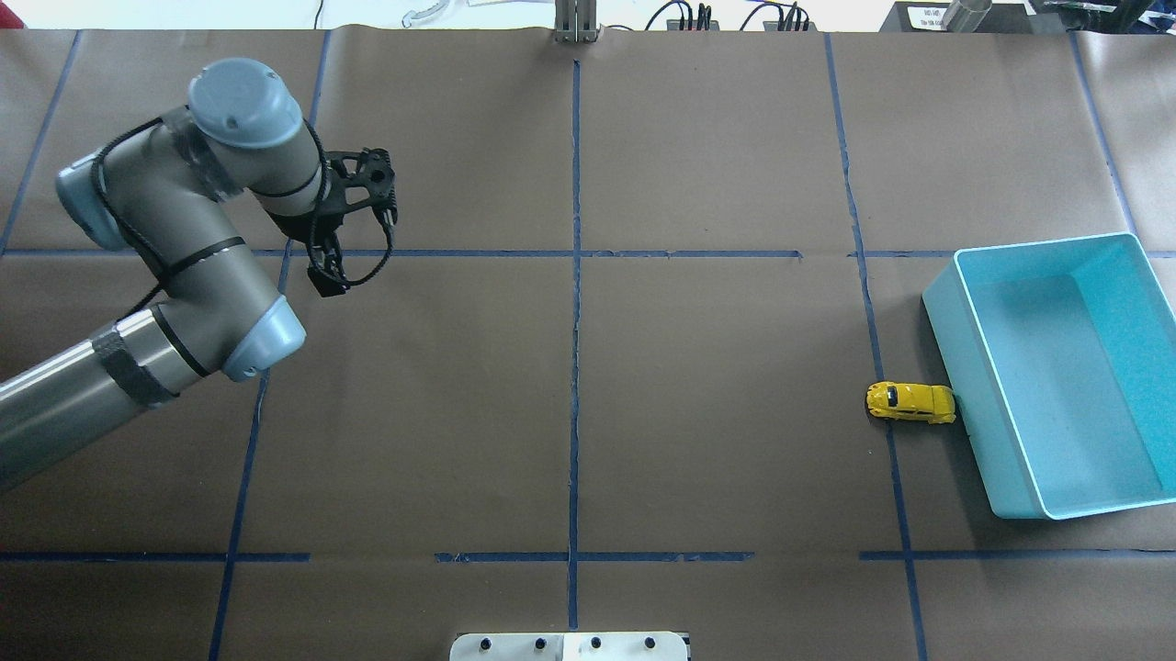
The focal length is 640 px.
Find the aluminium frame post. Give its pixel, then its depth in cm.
(574, 20), 99.0 cm
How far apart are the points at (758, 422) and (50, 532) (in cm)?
86.1
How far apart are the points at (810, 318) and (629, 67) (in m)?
0.490
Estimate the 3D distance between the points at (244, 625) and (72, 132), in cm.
77.0
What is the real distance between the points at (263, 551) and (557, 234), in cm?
54.2
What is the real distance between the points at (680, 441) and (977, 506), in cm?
37.0
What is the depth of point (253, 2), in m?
1.195
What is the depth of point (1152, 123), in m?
0.981
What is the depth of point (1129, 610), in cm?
74.2
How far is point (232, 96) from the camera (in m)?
0.512
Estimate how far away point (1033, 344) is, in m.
0.850
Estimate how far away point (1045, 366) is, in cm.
83.5
